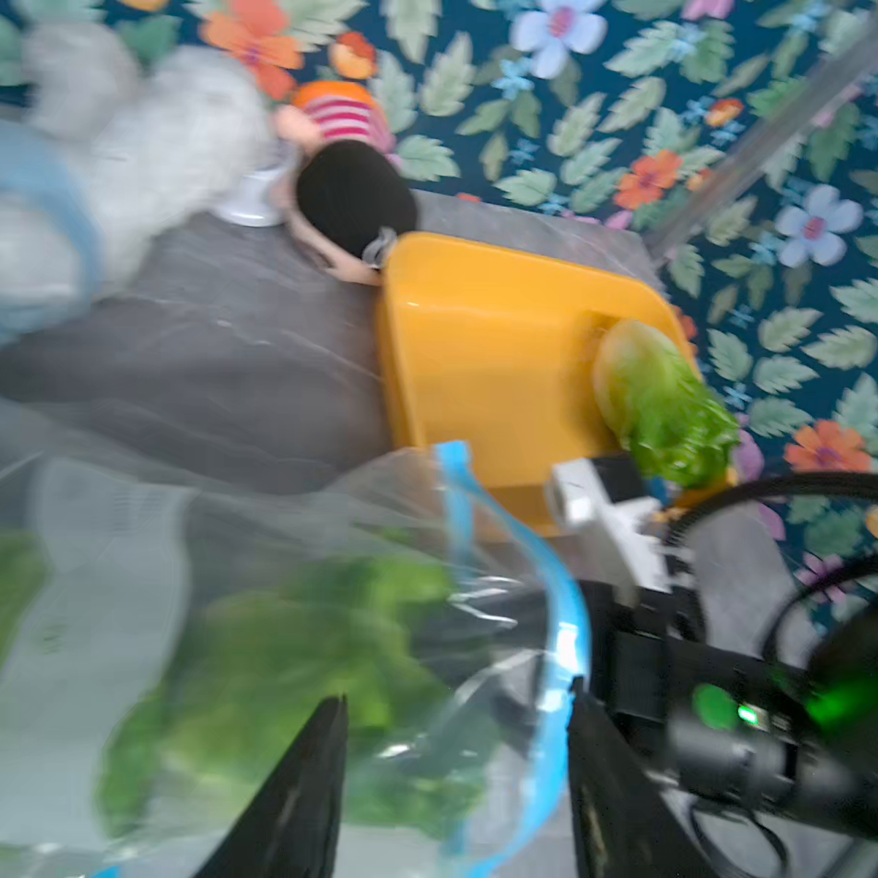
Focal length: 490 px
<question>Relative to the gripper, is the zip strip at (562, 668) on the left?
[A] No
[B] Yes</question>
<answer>[A] No</answer>
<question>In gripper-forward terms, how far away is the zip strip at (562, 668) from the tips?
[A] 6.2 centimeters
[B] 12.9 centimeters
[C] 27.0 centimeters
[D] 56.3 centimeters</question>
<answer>[A] 6.2 centimeters</answer>
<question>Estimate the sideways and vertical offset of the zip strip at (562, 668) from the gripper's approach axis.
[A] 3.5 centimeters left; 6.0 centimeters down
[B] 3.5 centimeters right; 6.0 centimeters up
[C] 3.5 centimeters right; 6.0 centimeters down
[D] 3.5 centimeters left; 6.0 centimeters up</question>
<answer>[C] 3.5 centimeters right; 6.0 centimeters down</answer>
